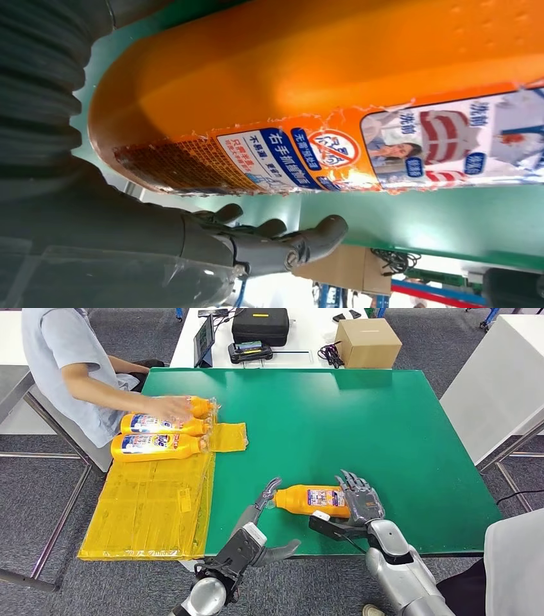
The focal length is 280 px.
Depth to point 501,284, please. Report lengths in centimetres. Number only.
68.5
Give me the depth of point 489,284. Report lengths in centimetres. Number only.
71.2
Tell me the distance from the viewpoint to point 404,256. Report lengths in centimetres. Number only.
69.2
camera to point 488,289 distance pls
Report lengths in centimetres. Number only.
71.3
how far is point 488,289 from point 489,284 in real life
Report lengths in centimetres. Number only.
1.4
How far off is point 408,261 from whoever took this picture? Report lengths in centimetres. Number only.
69.2
